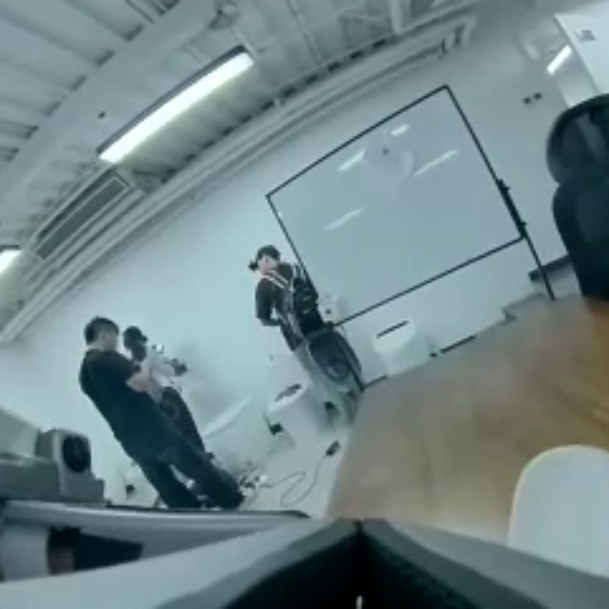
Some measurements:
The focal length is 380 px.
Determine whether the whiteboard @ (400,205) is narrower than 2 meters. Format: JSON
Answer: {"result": true}
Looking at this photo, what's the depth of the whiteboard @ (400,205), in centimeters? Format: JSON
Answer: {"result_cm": 201.6}
